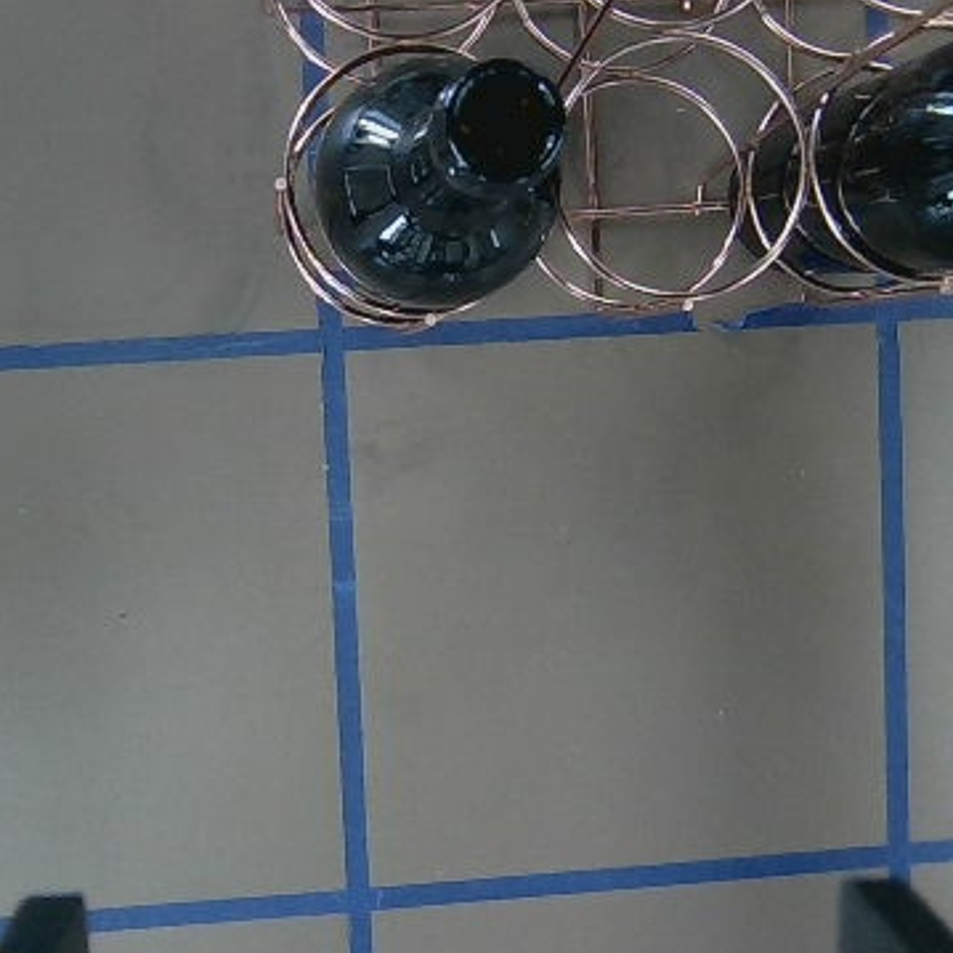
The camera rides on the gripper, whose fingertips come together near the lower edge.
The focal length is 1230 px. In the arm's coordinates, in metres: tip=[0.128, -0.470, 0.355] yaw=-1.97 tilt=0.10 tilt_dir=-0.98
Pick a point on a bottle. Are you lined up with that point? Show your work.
Bottle: at (439, 155)
Spot straight below the gripper: (350, 589)
Error right in the picture ≈ 0.011 m
Error up in the picture ≈ 0.123 m
Picture right, in the arm's axes = (cos(yaw), sin(yaw)) = (cos(-1.97), sin(-1.97)) = (-0.389, -0.921)
Picture up, in the arm's axes = (-sin(yaw), cos(yaw)) = (0.921, -0.389)
Move = error right × picture right + error up × picture up = 0.011 × (-0.389, -0.921) + 0.123 × (0.921, -0.389) = (0.109, -0.058) m
Target = tip + move = (0.128, -0.470) + (0.109, -0.058) = (0.237, -0.528) m
Length of the move = √(0.109² + (-0.058)²) = 0.123 m
Lined up (within 0.02 m)? 0.123 ≥ 0.02, so no
